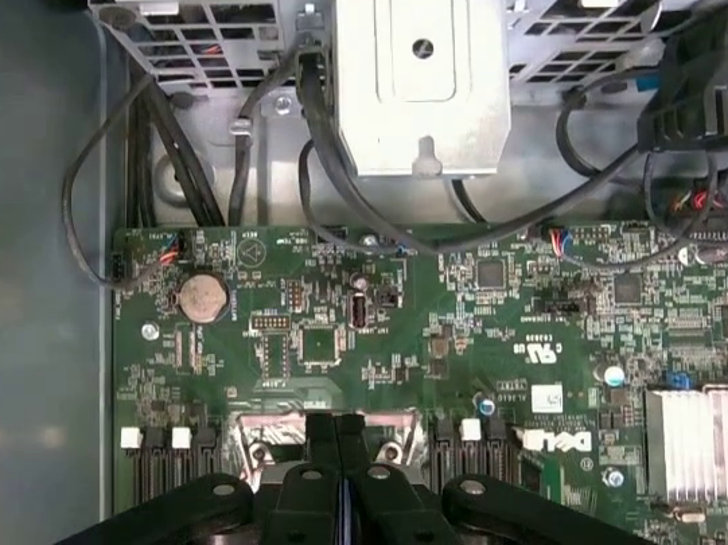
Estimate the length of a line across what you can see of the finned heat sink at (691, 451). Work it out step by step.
Physical span ≈ 4.4 cm
Edge pixels: (689, 390), (693, 501)
Apparent span = √((693 − 689)² + (501 − 390)²) = 111 px
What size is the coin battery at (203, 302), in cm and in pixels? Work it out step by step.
Physical span ≈ 2.1 cm
Edge pixels: (203, 273), (203, 323)
Apparent span = 323 − 273 = 50 px
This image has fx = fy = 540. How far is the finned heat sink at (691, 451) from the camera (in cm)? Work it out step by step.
Distance from the camera = focal length × physical span / apparent span = 540 × 4.4 / 111 = 21.4 cm
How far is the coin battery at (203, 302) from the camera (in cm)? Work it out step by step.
Distance from the camera = focal length × physical span / apparent span = 540 × 2.1 / 50 = 22.7 cm
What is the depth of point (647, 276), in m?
0.226
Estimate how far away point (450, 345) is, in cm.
22.7
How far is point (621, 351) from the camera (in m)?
0.225
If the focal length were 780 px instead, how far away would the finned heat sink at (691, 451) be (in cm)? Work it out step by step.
Distance from the camera = focal length × physical span / apparent span = 780 × 4.4 / 111 = 30.9 cm
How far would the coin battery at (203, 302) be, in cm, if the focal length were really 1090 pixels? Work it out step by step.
Distance from the camera = focal length × physical span / apparent span = 1090 × 2.1 / 50 = 45.8 cm
